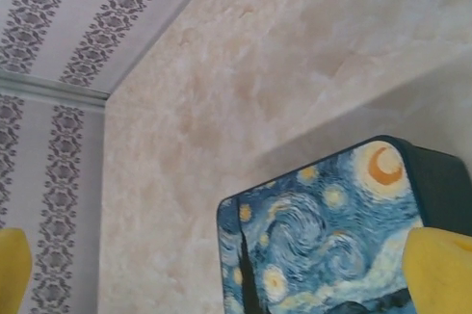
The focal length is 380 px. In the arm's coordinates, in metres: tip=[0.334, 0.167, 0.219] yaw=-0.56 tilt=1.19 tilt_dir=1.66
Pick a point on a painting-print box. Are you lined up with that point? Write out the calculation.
Painting-print box: pixel (312, 239)
Where the gripper would land if lowered vertically: right of the picture
Gap right in the picture ~ -0.090 m
Gap up in the picture ~ 0.006 m
Picture right, in the arm's axes = (cos(yaw), sin(yaw)) = (cos(-0.56), sin(-0.56)) = (0.847, -0.531)
Picture up, in the arm's axes = (-sin(yaw), cos(yaw)) = (0.531, 0.847)
Move = gap right * picture right + gap up * picture up = -0.090 * (0.847, -0.531) + 0.006 * (0.531, 0.847) = (-0.073, 0.053) m
Goal = tip + move = (0.334, 0.167) + (-0.073, 0.053) = (0.261, 0.220) m
Distance to move = sqrt((-0.073)**2 + 0.053**2) = 0.090 m
Lined up (within 0.02 m)? 0.090 >= 0.02, so no
